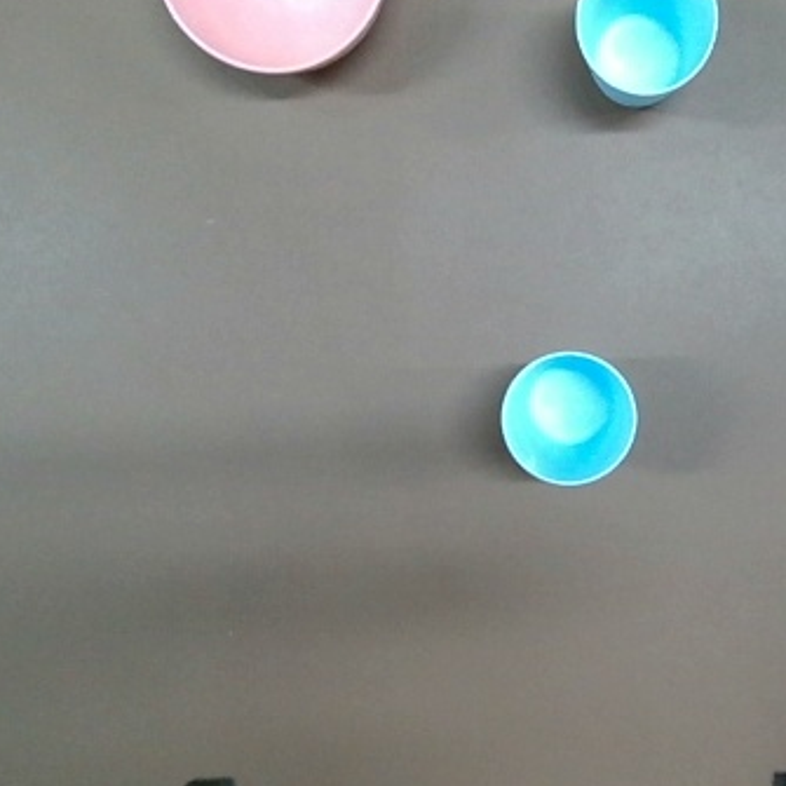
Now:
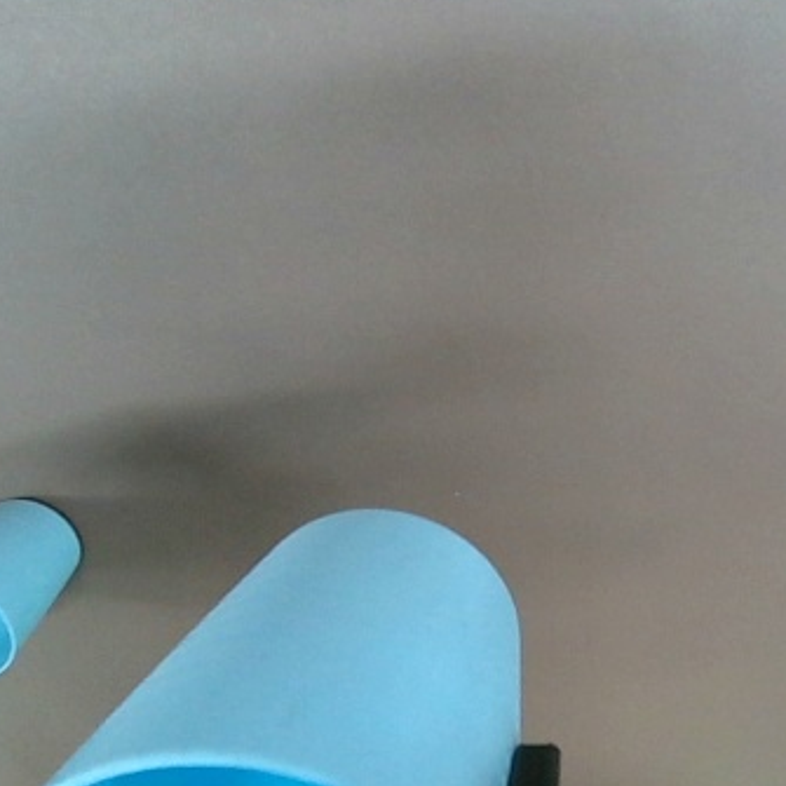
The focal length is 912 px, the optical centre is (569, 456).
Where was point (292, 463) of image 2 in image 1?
[100, 599]
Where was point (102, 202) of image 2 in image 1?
out of view
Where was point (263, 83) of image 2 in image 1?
[124, 314]
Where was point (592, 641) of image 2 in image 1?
[335, 770]
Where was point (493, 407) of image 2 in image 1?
[266, 558]
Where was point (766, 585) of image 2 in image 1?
[475, 718]
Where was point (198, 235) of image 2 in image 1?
[57, 415]
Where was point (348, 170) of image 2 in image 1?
[176, 376]
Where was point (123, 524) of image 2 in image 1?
out of view
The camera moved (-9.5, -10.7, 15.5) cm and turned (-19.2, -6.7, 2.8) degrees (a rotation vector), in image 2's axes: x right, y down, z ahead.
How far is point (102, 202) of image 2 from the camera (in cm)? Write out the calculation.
Match in image 1: out of view, so can't triangulate
Depth by eye ≈ 44.1 cm
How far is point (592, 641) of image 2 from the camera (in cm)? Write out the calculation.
Match in image 1: (335, 770)
Lens distortion: small
With the camera's turn undone = (335, 770) rotated by (19.2, 6.7, -2.8) degrees = (464, 457)
Disparity in y = 457 - 641 = -184 px
Pixels from centre = 457 - 456 = 1 px
Depth = (focal length × move down - pixels from centre × move ahead) / disparity = (912 × (-10.7) - 1 × 15.5) / (-184) = (-9758.4 - 15.5) / (-184) = -9773.9 / (-184) = 53.1 cm
